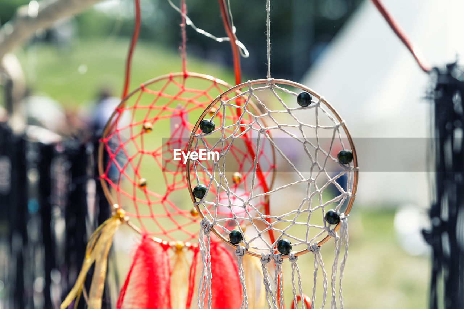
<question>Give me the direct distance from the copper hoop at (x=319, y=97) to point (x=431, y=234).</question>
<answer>Best guess: 21.1 centimeters.</answer>
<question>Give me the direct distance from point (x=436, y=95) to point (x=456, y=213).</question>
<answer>Best guess: 11.0 centimeters.</answer>
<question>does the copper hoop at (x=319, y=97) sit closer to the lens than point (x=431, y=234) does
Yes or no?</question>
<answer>yes</answer>
